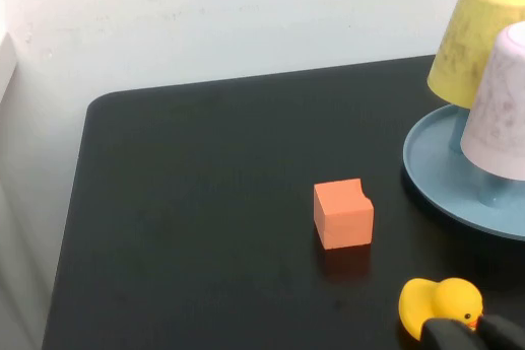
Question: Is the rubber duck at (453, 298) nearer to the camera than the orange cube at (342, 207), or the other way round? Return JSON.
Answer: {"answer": "rubber duck"}

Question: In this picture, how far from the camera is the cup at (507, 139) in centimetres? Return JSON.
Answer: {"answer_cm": 45.7}

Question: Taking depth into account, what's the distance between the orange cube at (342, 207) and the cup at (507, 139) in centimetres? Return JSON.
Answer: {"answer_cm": 13.1}

